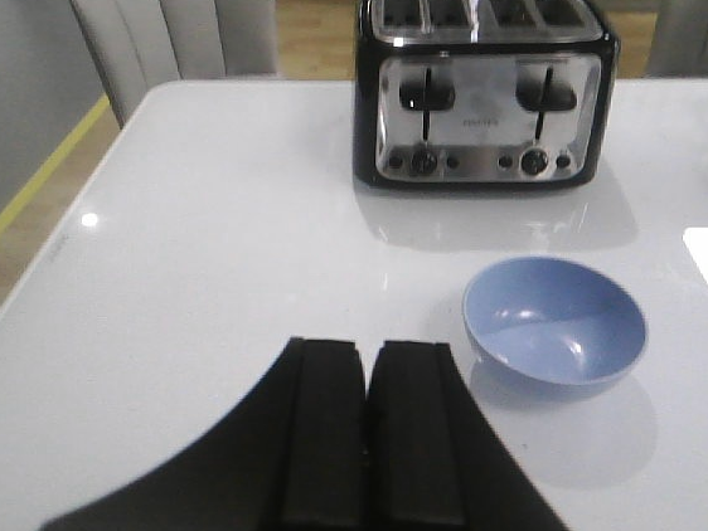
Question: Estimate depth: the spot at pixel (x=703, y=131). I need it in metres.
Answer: 0.761 m

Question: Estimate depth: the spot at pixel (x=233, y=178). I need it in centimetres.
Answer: 71.5 cm

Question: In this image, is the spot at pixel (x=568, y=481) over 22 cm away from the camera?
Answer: yes

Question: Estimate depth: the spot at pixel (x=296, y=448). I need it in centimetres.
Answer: 8.5 cm

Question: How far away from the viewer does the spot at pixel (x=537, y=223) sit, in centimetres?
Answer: 63.5 cm

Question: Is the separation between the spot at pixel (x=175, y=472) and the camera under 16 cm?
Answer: yes

